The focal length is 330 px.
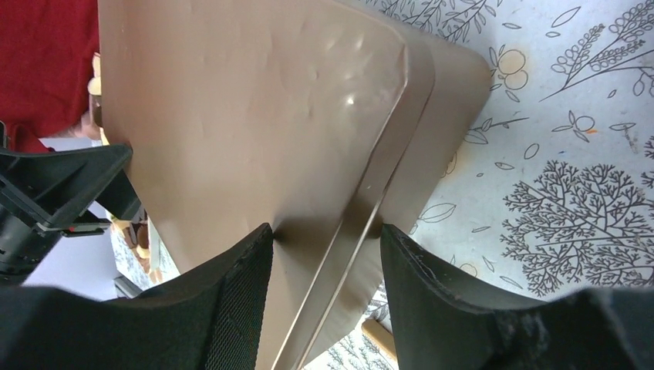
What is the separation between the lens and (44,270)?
0.688 meters

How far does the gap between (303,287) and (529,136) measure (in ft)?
0.367

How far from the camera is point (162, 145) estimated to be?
230 millimetres

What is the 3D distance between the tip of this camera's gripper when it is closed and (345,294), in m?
0.036

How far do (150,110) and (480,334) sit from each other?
254mm

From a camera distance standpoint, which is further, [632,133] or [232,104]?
[232,104]

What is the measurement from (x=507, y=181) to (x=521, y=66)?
48mm

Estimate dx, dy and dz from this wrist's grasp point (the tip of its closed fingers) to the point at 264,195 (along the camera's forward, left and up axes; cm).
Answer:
(0.1, 2.9, 1.5)

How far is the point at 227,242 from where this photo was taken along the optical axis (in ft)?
0.593

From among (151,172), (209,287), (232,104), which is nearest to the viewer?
(209,287)

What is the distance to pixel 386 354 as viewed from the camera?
0.213 meters

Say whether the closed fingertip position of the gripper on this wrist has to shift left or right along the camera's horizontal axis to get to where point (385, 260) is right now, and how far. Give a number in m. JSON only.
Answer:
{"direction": "right", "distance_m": 0.023}

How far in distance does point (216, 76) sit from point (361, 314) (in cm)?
16.2

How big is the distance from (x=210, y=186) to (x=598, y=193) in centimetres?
18.0

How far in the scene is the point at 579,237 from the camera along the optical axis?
5.12 inches

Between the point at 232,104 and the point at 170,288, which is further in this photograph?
the point at 232,104

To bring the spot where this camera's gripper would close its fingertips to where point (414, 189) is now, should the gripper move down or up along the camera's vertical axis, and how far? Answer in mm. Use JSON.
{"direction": "up", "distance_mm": 18}

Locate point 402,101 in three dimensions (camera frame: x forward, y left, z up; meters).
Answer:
(0.100, -0.022, 0.026)

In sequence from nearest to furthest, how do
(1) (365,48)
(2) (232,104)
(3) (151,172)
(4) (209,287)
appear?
1. (4) (209,287)
2. (1) (365,48)
3. (2) (232,104)
4. (3) (151,172)

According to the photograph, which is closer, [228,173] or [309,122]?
[309,122]

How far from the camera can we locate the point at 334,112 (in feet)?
0.378

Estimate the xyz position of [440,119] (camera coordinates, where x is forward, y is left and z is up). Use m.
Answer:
(0.123, -0.041, 0.026)

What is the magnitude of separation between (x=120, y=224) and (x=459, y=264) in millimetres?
570

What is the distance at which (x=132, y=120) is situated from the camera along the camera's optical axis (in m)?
0.270

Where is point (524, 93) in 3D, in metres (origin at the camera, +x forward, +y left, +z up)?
(0.135, -0.079, 0.039)

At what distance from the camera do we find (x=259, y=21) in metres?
0.136

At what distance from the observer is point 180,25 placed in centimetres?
18.6
